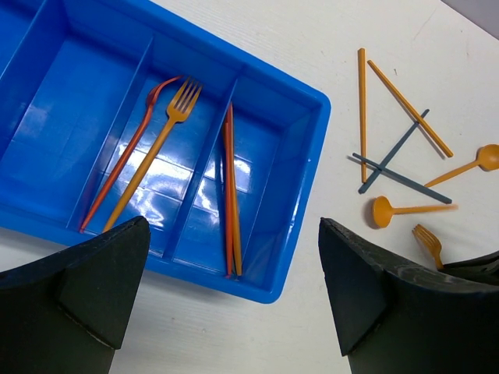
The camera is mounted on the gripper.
Query: How far apart sideways are the gripper tips and the orange spoon located at (x=383, y=210), and in what direction?
Result: right: 7.3 inches
Query: 4 inches forward along the gripper axis — would that still leave it short of the blue bin located at (x=82, y=62)?
Result: yes
Query: What's the z-distance of the thin orange utensil located at (x=153, y=95) from the camera?
Result: 12.0 inches
Query: What distance along the pointing axis separates the jaws from the orange spoon located at (x=383, y=210)?
Result: 5.8 inches
Query: The blue bin located at (x=82, y=62) left of the gripper?
Result: yes
Query: do i go right to grab the thin orange utensil located at (x=153, y=95)?
Result: no
